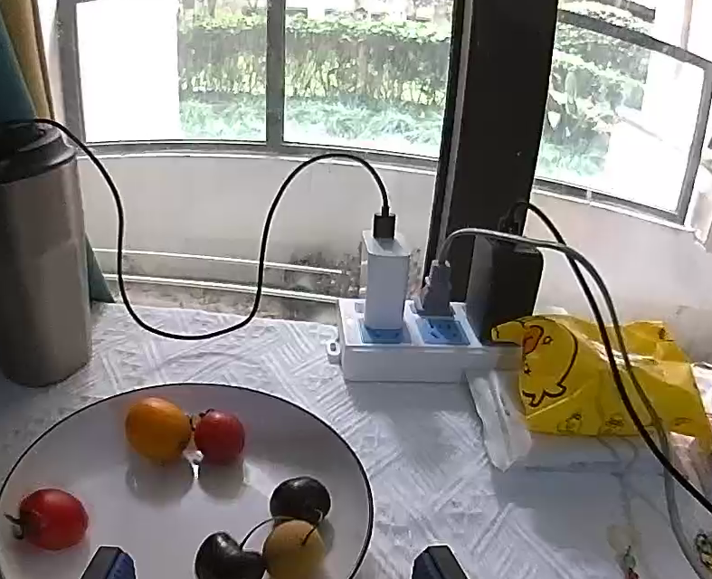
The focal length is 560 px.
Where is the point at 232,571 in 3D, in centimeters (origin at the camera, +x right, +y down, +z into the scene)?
(-4.8, 11.2, 19.9)

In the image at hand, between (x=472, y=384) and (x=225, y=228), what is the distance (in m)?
1.650

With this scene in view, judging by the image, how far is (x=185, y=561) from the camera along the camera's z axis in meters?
0.222

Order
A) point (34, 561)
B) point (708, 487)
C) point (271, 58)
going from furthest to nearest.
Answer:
1. point (271, 58)
2. point (708, 487)
3. point (34, 561)

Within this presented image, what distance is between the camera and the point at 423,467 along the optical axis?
0.303 meters

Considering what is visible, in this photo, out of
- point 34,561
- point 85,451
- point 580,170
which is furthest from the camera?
point 580,170

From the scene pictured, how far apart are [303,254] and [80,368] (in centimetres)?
156.2

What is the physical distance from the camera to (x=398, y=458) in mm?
308

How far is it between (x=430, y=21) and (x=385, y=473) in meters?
1.718

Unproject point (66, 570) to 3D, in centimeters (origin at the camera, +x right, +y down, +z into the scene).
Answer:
(-13.0, 12.3, 20.3)

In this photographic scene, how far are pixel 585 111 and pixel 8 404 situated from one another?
1.965 m

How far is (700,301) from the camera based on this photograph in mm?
1847

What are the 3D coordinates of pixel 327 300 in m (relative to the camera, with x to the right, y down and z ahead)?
(-0.090, 0.036, 1.803)

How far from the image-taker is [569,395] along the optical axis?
0.972ft

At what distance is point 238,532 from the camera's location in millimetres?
242

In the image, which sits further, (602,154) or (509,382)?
(602,154)

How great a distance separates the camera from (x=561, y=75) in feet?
5.739

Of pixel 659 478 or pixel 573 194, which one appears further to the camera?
pixel 573 194

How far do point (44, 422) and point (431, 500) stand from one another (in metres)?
0.239

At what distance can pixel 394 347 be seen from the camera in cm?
36.9

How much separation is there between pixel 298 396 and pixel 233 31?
170.5 cm

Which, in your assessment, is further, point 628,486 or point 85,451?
point 628,486

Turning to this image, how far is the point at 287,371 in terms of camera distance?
14.83 inches
